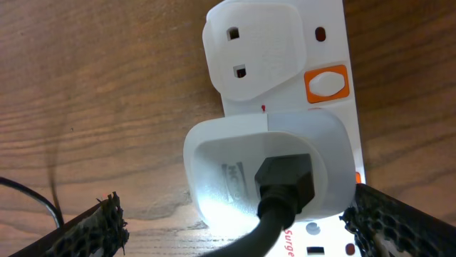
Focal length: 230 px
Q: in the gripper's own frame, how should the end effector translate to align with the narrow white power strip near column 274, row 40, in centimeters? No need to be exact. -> right by 2, up by 6
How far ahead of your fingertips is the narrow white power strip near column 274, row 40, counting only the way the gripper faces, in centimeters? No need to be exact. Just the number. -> 5
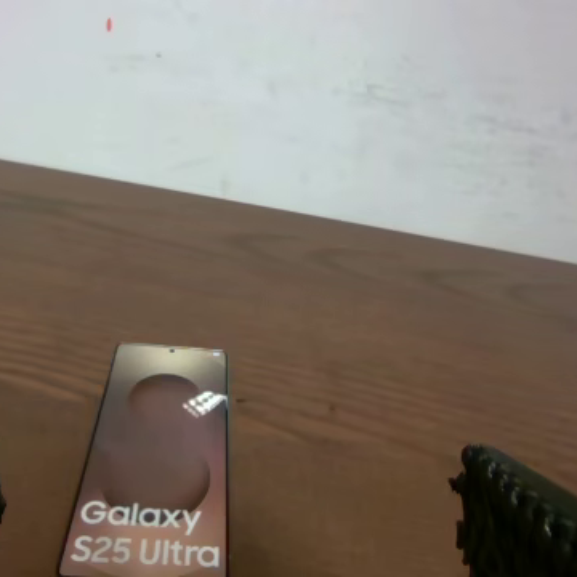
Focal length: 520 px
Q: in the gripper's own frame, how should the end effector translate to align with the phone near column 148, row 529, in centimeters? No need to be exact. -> left by 4, down by 14
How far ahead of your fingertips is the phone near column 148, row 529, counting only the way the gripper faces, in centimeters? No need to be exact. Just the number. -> 10
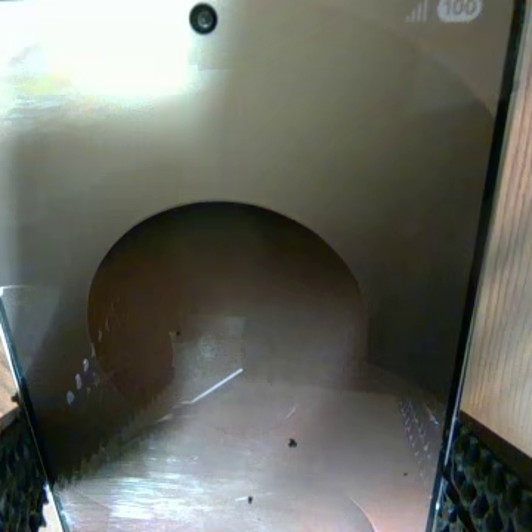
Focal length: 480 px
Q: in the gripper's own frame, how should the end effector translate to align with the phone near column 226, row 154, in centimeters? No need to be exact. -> left by 0, up by 5
